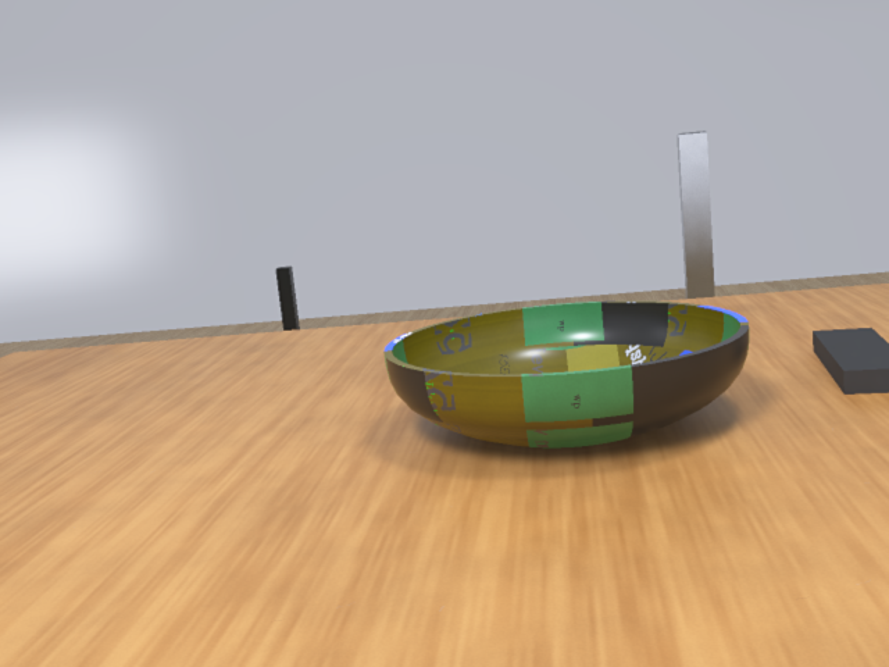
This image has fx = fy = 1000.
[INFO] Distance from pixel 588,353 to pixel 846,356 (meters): 0.130
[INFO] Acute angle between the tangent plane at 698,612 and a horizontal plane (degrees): 0
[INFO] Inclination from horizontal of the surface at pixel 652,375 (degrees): 87
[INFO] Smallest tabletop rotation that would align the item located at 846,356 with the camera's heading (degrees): 13
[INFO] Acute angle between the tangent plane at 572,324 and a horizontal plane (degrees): 77
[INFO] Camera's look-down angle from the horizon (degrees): 10
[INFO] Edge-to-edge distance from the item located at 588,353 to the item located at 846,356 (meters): 0.051
